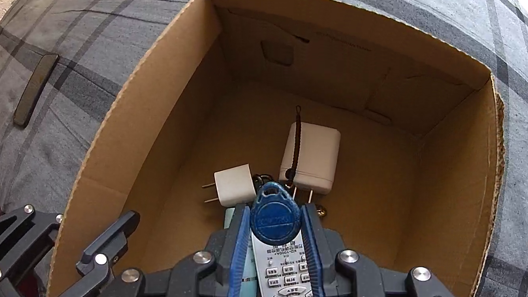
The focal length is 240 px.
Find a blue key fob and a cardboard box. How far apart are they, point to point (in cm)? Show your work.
Blue key fob: pixel (274, 219), depth: about 11.6 cm
Cardboard box: pixel (211, 100), depth: about 22.5 cm
Offset in the image plane: about 10.2 cm
Depth offset = 22.5 - 11.6 = 10.9 cm
Distance = sqrt(offset in the image plane^2 + depth offset^2) = sqrt(10.2^2 + 10.9^2) = 14.9 cm
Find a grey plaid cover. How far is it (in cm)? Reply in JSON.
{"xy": [101, 3], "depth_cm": 32.7}
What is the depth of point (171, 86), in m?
0.150
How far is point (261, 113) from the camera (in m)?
0.228
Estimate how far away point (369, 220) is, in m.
0.192
